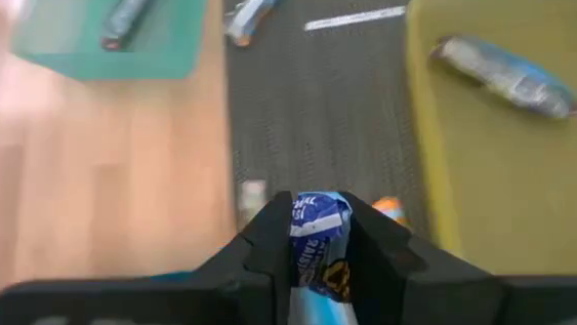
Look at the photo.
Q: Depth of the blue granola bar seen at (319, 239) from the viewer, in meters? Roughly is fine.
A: 0.09 meters
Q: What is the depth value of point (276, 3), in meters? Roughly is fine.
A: 0.37 meters
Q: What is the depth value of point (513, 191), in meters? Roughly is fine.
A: 0.29 meters
